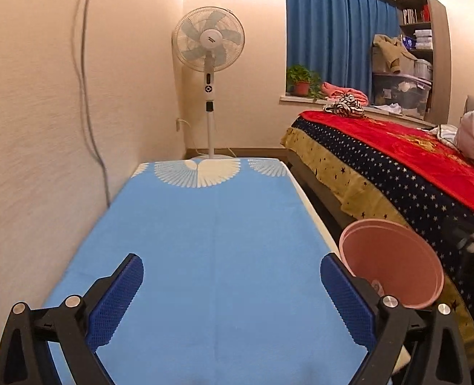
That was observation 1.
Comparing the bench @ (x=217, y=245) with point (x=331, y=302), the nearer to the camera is point (x=331, y=302).
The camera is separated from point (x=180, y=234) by 403 mm.
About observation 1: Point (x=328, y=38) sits 1901 mm from the camera.
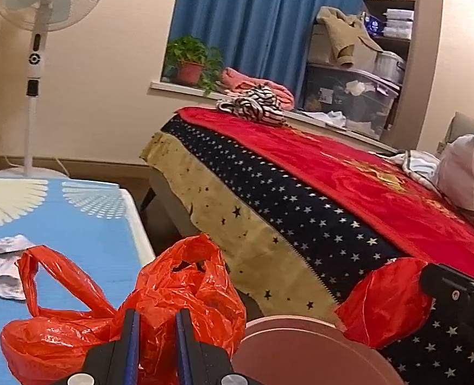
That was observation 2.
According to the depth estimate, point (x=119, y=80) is 1456 mm from the camera.
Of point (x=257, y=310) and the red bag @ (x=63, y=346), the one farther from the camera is point (x=257, y=310).
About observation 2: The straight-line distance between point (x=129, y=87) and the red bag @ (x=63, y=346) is 1561 mm.
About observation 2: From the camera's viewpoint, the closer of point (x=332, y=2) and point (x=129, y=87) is point (x=129, y=87).
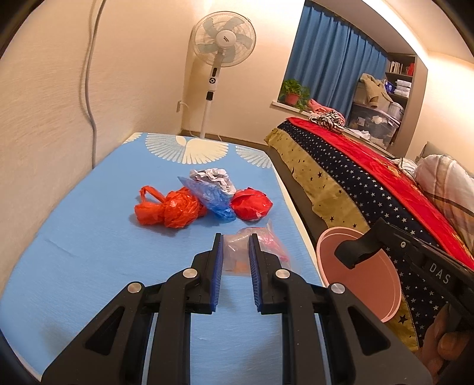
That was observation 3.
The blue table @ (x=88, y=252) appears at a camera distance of 180 mm.
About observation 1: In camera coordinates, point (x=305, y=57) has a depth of 2004 mm.
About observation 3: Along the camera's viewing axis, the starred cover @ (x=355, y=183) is 475 mm out.
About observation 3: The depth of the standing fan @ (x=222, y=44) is 888 mm.
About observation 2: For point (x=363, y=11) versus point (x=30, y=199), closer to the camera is point (x=30, y=199).
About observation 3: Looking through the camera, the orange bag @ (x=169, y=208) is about 236 mm away.
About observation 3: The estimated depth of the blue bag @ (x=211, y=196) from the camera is 275 mm.
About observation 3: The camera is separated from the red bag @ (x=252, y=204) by 332 mm.
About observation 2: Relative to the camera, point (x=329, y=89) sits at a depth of 2446 mm.
